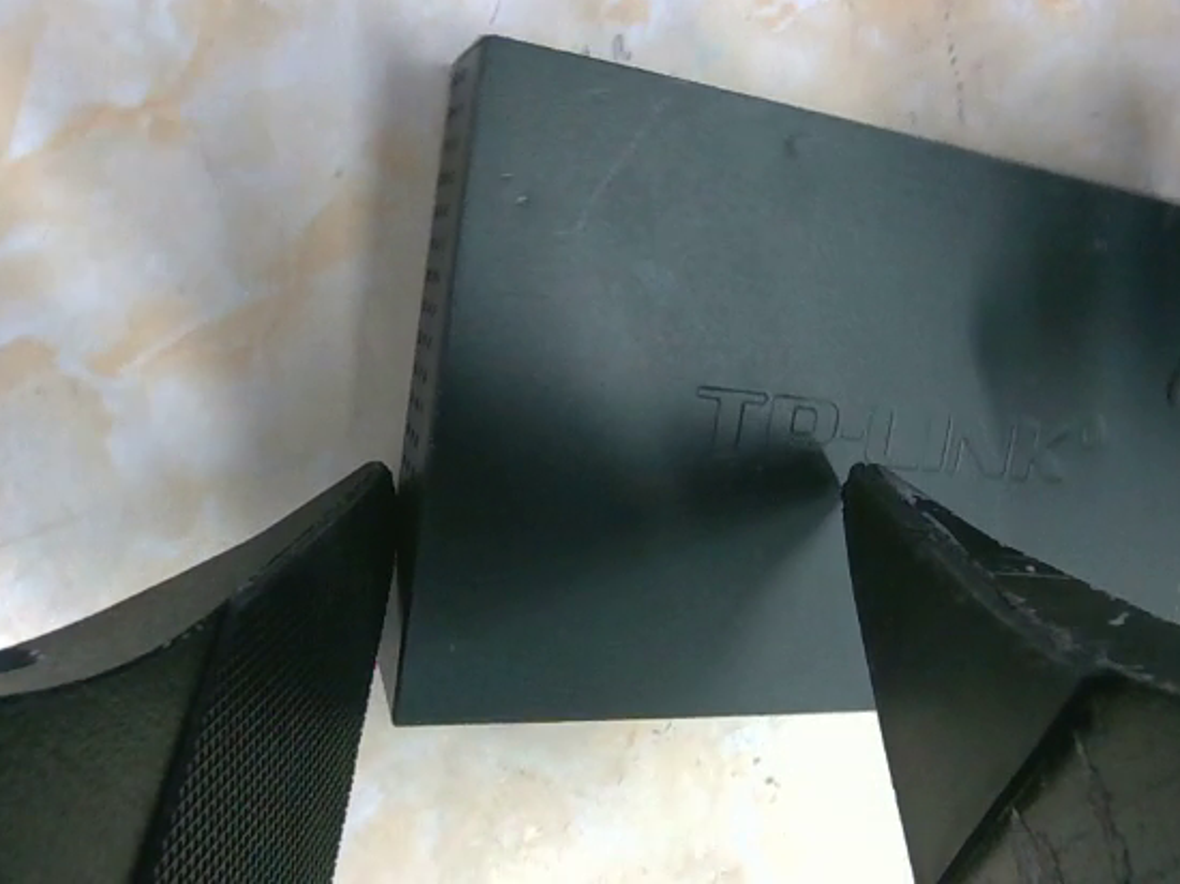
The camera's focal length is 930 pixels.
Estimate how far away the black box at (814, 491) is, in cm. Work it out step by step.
Physical span: about 9.7 cm
Opposite edges: (785, 711), (863, 128)
Apparent span = sqrt((863 - 785)^2 + (711 - 128)^2) = 588 px
Distance = focal length * physical span / apparent span = 930 * 9.7 / 588 = 15.3 cm
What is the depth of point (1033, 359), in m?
0.17
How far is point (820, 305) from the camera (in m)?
0.15
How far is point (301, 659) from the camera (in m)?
0.10
